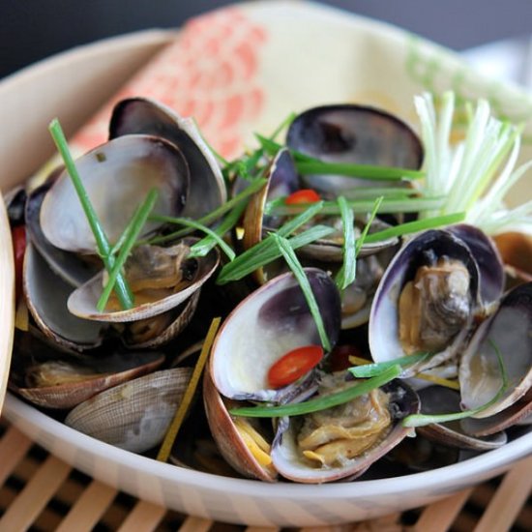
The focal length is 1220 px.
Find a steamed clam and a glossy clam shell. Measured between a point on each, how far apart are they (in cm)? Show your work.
Steamed clam: at (426, 300), depth ≈ 32.1 cm
Glossy clam shell: at (142, 310), depth ≈ 30.2 cm
Gap across the image ≈ 7.3 cm
Depth gap = 32.1 − 30.2 = 1.9 cm
Straight-line distance = √(gap across the image² + depth gap²) = √(7.3² + 1.9²) = 7.5 cm
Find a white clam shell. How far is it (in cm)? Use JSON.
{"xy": [133, 410], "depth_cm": 30.7}
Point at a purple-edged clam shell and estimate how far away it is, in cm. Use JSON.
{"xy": [349, 466], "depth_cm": 29.8}
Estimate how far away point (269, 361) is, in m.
0.32
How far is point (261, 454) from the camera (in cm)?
30.0
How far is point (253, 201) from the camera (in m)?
0.33
